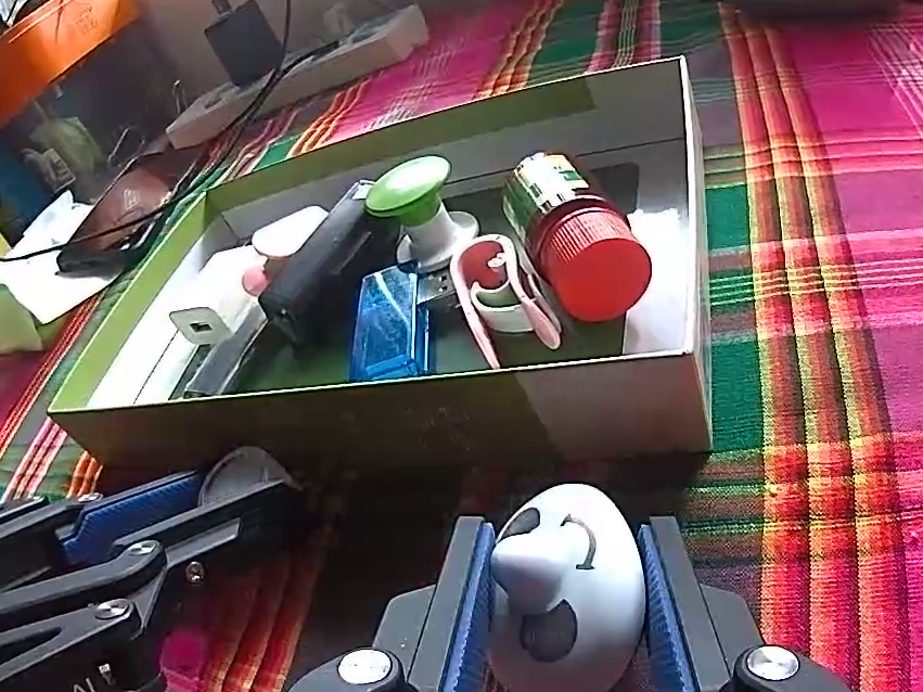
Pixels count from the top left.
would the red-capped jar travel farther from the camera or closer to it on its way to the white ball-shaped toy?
closer

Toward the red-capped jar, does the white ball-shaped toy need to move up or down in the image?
up

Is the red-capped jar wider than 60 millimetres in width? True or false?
false

